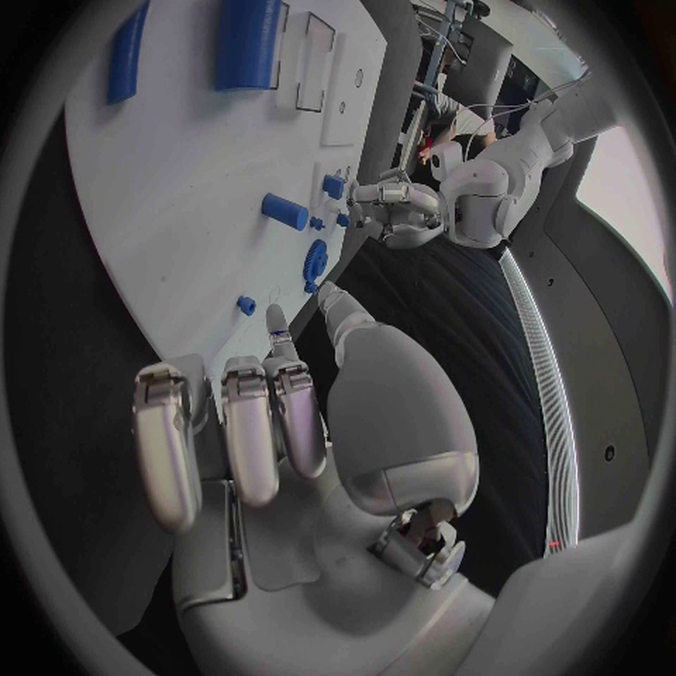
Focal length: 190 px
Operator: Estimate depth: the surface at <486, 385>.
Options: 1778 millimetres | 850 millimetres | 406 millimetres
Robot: 850 millimetres
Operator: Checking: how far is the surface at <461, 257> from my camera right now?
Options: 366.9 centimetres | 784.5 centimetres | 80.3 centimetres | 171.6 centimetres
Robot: 171.6 centimetres
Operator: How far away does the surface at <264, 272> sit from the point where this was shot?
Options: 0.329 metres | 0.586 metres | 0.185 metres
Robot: 0.185 metres
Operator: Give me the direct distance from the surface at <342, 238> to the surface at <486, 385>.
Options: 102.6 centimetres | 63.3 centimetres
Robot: 102.6 centimetres
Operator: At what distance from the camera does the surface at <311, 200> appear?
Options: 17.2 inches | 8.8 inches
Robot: 8.8 inches
